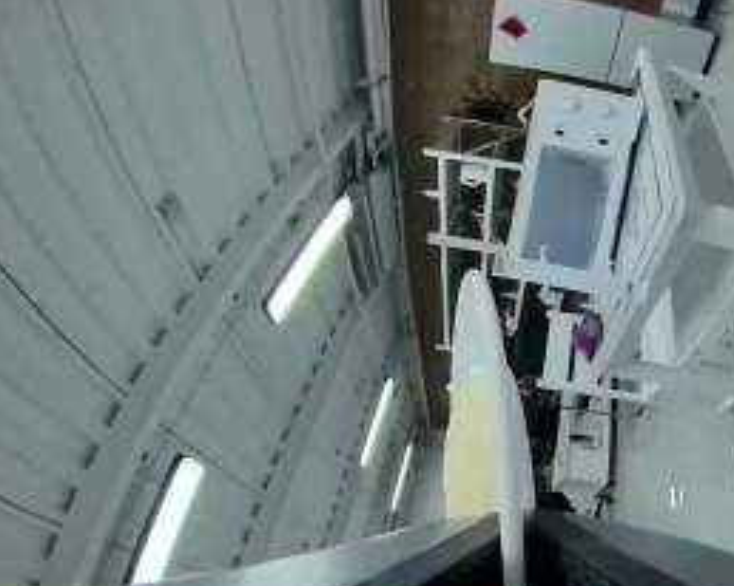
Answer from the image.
Can you tell me which is farther away, the point at (177,197) or the point at (669,564)?
Options: the point at (177,197) | the point at (669,564)
the point at (177,197)

How much farther from the viewer is the point at (294,186) than the point at (524,24)?
Options: 1.28 metres | 0.82 metres
1.28 metres

How far is the point at (465,41) from where the picture was taken?
Options: 15.18 metres | 3.21 metres | 6.98 metres
3.21 metres

What's the depth of the point at (140,291) in this frame?
Options: 1.85 metres | 1.16 metres | 2.93 metres
2.93 metres

What's the z-distance of the point at (226,146) from the camera?
Options: 10.28 metres | 1.84 metres | 3.26 metres | 5.79 metres
3.26 metres

Any idea how far the point at (140,291) is from the point at (465,41)?
Options: 3.00 metres | 10.94 metres | 5.73 metres
3.00 metres

